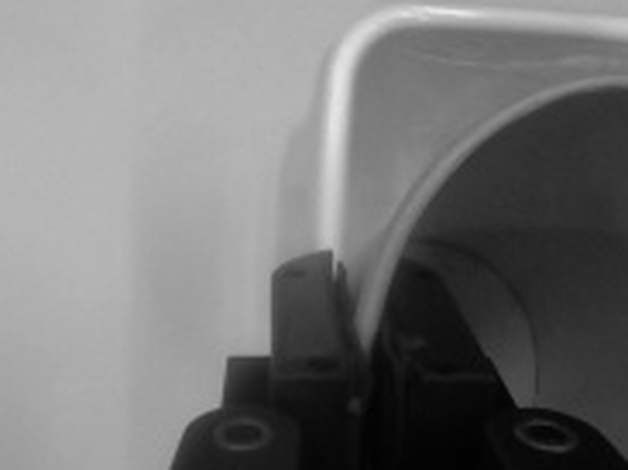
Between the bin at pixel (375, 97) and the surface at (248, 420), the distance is 7.3 inches.
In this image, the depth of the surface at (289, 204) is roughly 14.5 inches.
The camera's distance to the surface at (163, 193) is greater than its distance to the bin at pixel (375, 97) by 4.4 inches.
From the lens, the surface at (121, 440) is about 13.5 inches away.
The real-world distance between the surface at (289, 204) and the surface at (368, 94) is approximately 5.2 inches.
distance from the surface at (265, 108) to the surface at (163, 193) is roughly 2.6 inches
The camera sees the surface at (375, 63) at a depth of 9.3 inches.
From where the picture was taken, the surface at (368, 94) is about 9.6 inches away.
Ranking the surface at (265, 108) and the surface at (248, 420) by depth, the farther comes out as the surface at (265, 108).
